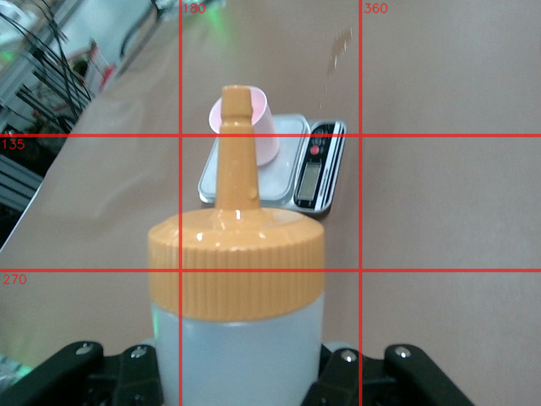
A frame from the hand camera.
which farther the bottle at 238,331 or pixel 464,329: pixel 464,329
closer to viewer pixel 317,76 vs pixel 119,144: pixel 317,76
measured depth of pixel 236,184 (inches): 4
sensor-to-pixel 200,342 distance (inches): 3
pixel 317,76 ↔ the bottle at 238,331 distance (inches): 21
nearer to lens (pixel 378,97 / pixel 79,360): pixel 79,360
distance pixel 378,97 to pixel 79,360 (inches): 19
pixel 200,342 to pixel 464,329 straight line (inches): 13
